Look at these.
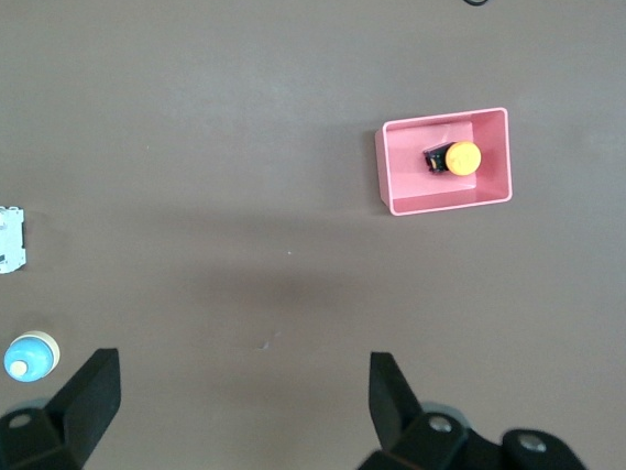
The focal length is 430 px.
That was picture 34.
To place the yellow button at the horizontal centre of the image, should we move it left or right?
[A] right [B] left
B

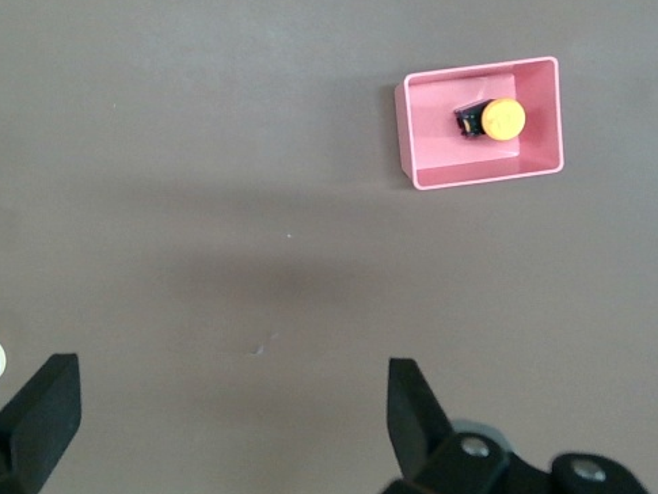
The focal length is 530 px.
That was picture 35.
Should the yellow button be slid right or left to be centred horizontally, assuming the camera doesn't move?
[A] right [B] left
B

